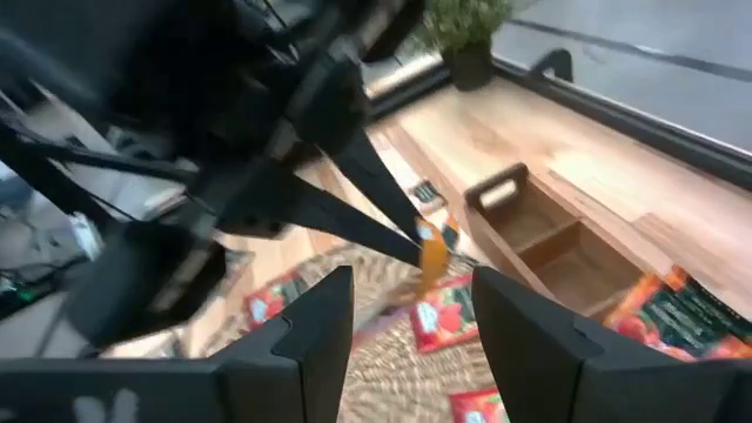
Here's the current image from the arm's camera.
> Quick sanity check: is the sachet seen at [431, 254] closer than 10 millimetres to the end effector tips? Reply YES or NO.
NO
